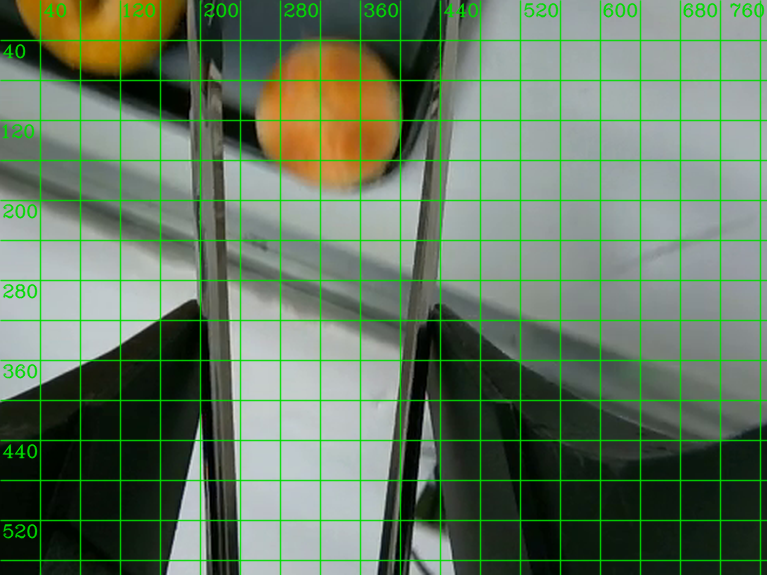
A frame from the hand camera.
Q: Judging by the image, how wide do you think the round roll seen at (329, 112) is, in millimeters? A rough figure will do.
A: 66 millimeters or so.
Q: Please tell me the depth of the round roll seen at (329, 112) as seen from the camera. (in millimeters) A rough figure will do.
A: I'd say 265 millimeters.
